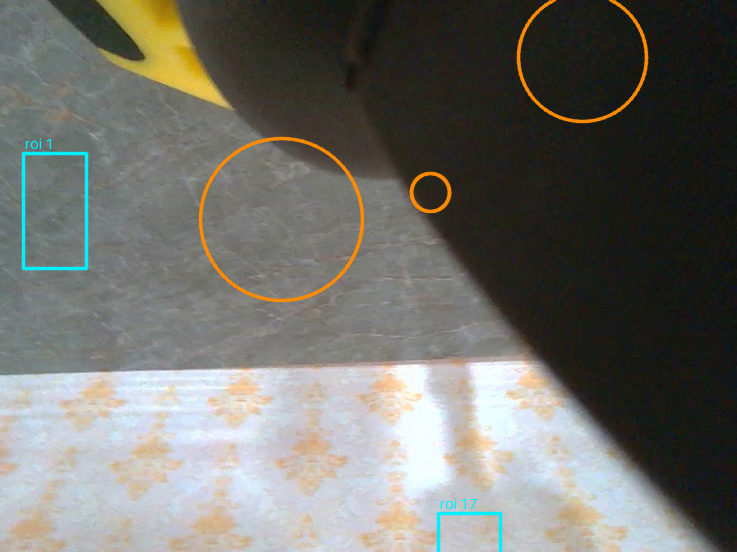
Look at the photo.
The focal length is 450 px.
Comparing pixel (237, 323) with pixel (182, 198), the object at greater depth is pixel (237, 323).
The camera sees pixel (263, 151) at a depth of 299 millimeters.
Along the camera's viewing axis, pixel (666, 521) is 343 millimeters out.
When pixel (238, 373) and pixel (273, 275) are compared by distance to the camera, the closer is pixel (273, 275).
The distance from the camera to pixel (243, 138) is 293 millimeters.
